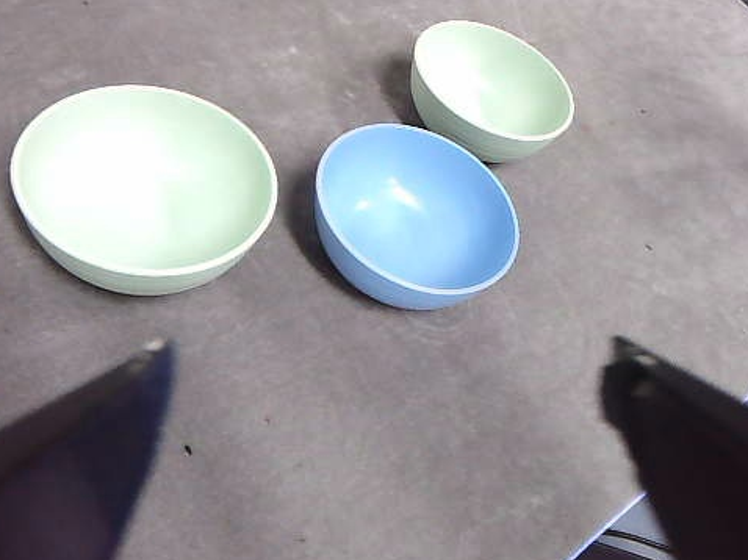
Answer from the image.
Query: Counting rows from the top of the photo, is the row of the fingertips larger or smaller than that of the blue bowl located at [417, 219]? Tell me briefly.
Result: The row number is larger for the fingertips.
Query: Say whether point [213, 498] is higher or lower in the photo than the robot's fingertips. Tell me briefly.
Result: Point [213, 498] is lower in the photo.
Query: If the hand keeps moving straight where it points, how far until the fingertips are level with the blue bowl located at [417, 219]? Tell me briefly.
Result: The blue bowl located at [417, 219]: 36.0 cm.
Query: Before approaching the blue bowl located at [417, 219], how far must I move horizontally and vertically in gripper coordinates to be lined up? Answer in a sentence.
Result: It's 1.8 cm right and 10.5 cm down in the gripper's frame.
